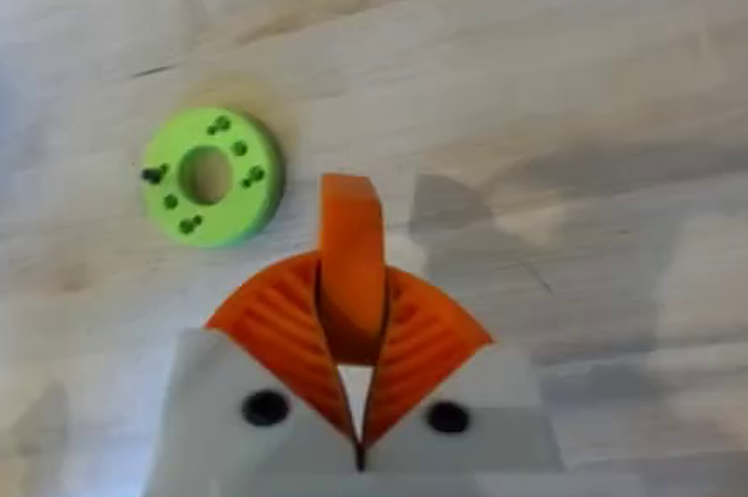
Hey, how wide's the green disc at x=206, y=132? 8.7 cm
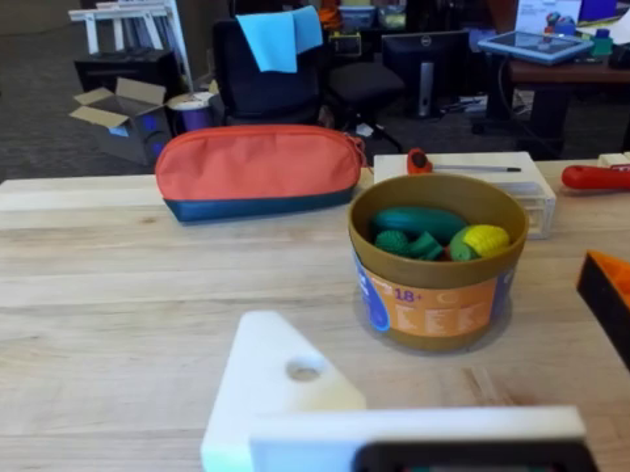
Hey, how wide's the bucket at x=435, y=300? 12.0 cm
